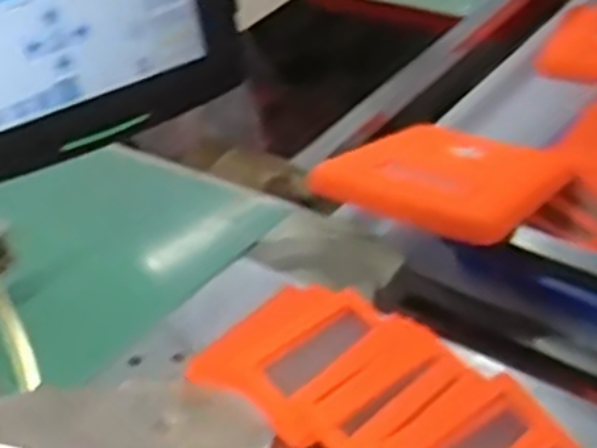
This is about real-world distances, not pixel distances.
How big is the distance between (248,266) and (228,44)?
0.627 ft

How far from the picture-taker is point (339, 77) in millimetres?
1929

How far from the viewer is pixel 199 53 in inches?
21.24

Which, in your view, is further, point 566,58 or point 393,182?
point 566,58

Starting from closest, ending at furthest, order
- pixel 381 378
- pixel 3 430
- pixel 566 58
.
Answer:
1. pixel 3 430
2. pixel 381 378
3. pixel 566 58

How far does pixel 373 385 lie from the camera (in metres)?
0.539

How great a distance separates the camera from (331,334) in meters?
0.585

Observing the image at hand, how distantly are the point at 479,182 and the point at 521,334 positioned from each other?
144 millimetres

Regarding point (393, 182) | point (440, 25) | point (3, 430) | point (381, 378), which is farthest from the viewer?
point (440, 25)

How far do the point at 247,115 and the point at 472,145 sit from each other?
0.570 metres

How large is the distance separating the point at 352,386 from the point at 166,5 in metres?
0.244

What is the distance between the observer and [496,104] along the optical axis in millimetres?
1244

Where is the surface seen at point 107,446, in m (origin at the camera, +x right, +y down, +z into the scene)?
(-0.054, 0.062, 0.257)

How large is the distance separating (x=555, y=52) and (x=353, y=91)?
0.833 m

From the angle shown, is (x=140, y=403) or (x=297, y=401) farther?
(x=297, y=401)

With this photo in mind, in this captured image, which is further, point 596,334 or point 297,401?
point 596,334

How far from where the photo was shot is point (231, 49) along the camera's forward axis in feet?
1.820

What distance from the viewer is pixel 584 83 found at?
114.0 cm

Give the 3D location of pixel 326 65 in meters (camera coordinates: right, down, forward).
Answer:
(0.057, -0.330, 1.903)

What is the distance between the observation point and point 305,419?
0.524m

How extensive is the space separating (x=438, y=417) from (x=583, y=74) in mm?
739

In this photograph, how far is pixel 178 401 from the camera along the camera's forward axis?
290 mm

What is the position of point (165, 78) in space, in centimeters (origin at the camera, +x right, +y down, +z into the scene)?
(-7.8, -8.6, 53.3)
